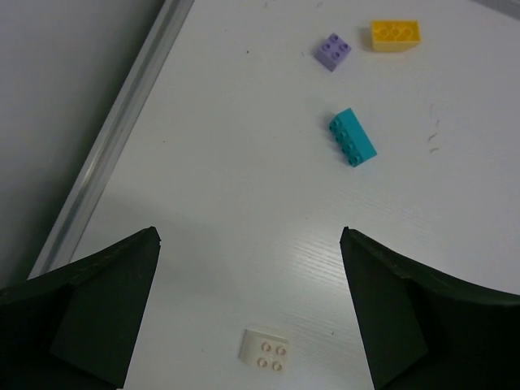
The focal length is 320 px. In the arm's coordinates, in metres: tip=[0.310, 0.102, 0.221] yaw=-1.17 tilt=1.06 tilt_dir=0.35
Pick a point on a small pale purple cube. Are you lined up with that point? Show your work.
Small pale purple cube: at (331, 53)
Spot straight below the gripper: (237, 248)
Offset right in the picture ≈ 0.112 m
Offset up in the picture ≈ 0.237 m
Picture right, in the arm's axes = (cos(yaw), sin(yaw)) = (cos(-1.17), sin(-1.17)) = (0.390, -0.921)
Picture up, in the arm's axes = (-sin(yaw), cos(yaw)) = (0.921, 0.390)
Move = offset right × picture right + offset up × picture up = 0.112 × (0.390, -0.921) + 0.237 × (0.921, 0.390) = (0.262, -0.011) m
Goal = tip + move = (0.310, 0.102) + (0.262, -0.011) = (0.572, 0.091) m
Length of the move = √(0.262² + (-0.011)²) = 0.262 m
Lined up (within 0.02 m)? 0.262 ≥ 0.02, so no
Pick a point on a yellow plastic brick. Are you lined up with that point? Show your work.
Yellow plastic brick: at (392, 36)
Spot straight below the gripper: (237, 248)
Offset right in the picture ≈ 0.194 m
Offset up in the picture ≈ 0.264 m
Picture right, in the arm's axes = (cos(yaw), sin(yaw)) = (cos(-1.17), sin(-1.17)) = (0.390, -0.921)
Picture up, in the arm's axes = (-sin(yaw), cos(yaw)) = (0.921, 0.390)
Move = offset right × picture right + offset up × picture up = 0.194 × (0.390, -0.921) + 0.264 × (0.921, 0.390) = (0.319, -0.076) m
Goal = tip + move = (0.310, 0.102) + (0.319, -0.076) = (0.629, 0.026) m
Length of the move = √(0.319² + (-0.076)²) = 0.328 m
Lined up (within 0.02 m)? 0.328 ≥ 0.02, so no
